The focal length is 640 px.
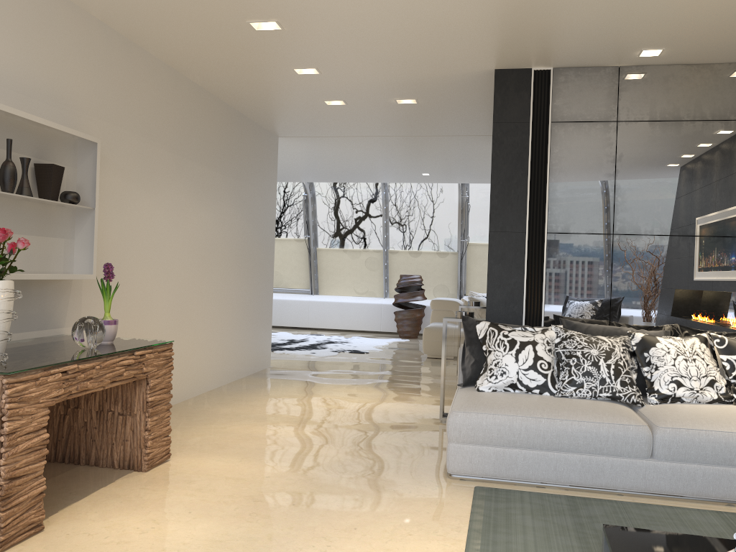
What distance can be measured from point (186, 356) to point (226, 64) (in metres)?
2.59

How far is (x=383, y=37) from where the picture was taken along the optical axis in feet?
14.9

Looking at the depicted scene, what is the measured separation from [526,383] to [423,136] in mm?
4268

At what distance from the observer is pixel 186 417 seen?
518cm

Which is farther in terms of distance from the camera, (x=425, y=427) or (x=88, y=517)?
(x=425, y=427)

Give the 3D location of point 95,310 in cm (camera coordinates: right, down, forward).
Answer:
(-191, 24, 447)

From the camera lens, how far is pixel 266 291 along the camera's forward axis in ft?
25.6

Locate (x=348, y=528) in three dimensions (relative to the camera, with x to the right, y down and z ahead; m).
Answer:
(-0.09, 1.20, 3.03)

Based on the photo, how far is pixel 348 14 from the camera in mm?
4158

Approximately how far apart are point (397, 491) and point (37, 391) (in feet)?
6.30

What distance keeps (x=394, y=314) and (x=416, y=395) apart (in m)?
6.51

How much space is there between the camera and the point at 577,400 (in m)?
4.05

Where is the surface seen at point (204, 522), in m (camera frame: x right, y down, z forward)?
(-0.78, 1.18, 3.04)

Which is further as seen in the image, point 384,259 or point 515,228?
point 384,259

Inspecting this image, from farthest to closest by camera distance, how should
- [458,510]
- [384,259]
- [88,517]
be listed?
[384,259], [458,510], [88,517]

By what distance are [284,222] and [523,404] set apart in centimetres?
1020

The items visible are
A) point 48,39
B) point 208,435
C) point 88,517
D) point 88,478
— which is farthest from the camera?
point 208,435

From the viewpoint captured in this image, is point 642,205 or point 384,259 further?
point 384,259

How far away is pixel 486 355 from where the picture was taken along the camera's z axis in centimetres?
443

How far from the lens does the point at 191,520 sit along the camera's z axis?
10.1ft

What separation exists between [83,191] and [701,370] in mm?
4122

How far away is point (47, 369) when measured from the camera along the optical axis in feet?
9.48

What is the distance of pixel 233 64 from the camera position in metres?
5.25
